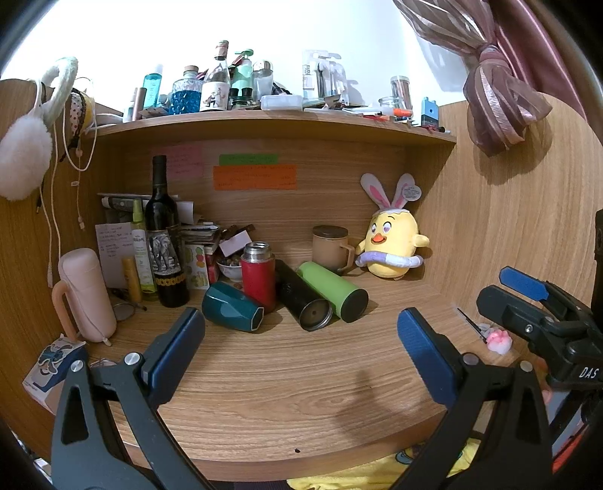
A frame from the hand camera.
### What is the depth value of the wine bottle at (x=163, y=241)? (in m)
0.369 m.

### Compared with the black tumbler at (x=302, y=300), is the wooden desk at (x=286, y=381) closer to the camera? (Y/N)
Y.

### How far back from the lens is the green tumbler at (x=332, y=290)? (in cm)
41.3 cm.

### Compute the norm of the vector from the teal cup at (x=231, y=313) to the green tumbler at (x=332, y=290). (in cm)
18.4 cm.

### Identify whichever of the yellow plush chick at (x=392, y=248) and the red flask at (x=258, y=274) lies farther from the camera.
The yellow plush chick.

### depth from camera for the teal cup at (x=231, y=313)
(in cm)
35.1 cm.

